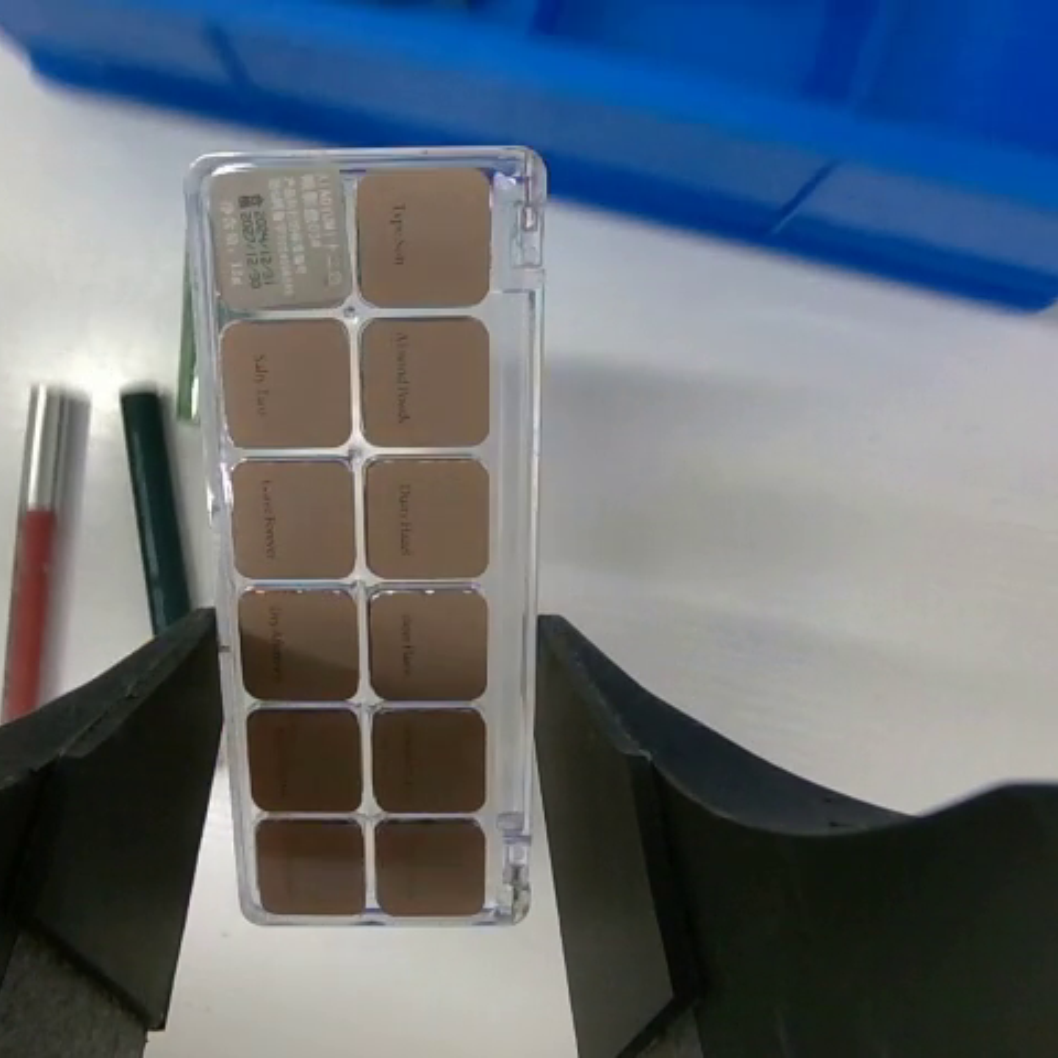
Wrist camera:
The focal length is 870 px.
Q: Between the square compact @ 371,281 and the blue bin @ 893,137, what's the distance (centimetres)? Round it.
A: 13 cm
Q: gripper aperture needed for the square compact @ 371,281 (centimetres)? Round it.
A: 5 cm
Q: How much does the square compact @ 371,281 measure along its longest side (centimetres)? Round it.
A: 12 cm
